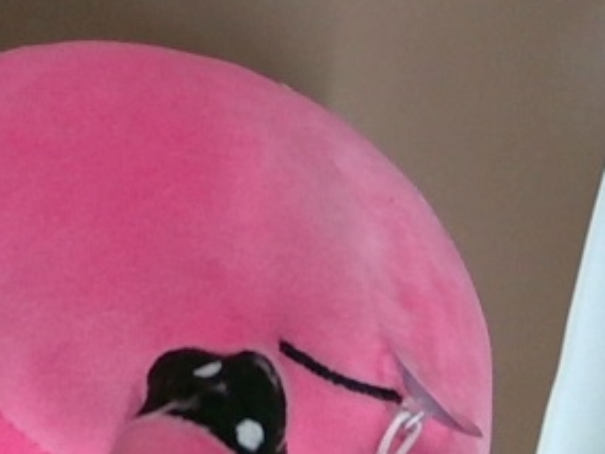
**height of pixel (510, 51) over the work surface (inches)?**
0

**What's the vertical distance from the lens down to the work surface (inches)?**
16

